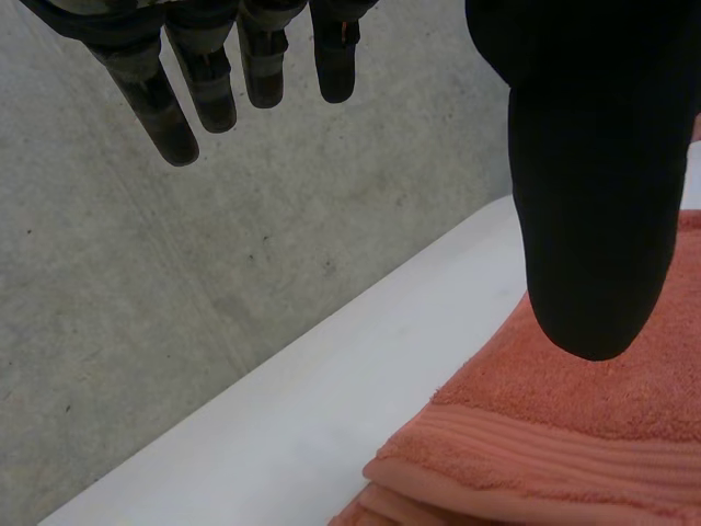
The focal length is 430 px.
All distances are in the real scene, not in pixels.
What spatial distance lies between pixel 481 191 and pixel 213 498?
31.44 inches

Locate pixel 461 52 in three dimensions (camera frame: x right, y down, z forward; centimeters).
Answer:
(24.9, -48.6, 96.8)

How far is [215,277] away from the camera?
2.142ft

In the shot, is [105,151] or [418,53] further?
[418,53]

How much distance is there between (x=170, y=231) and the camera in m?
0.626

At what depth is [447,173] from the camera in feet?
2.997

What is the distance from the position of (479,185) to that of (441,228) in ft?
0.514

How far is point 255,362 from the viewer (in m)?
0.670

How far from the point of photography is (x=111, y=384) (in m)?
0.570

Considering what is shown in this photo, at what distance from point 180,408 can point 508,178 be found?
2.754 ft

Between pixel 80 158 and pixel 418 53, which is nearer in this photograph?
pixel 80 158

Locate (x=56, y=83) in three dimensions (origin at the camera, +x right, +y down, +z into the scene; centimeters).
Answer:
(-39.5, -24.5, 57.0)

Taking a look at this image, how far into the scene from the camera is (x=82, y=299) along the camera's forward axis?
563 millimetres

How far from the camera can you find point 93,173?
1.913 ft

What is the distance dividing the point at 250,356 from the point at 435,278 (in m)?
0.310

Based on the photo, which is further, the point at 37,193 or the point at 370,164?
the point at 370,164

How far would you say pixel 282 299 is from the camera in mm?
703

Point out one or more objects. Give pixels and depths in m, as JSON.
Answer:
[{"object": "grey wall", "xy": [164, 329], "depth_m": 0.610}]
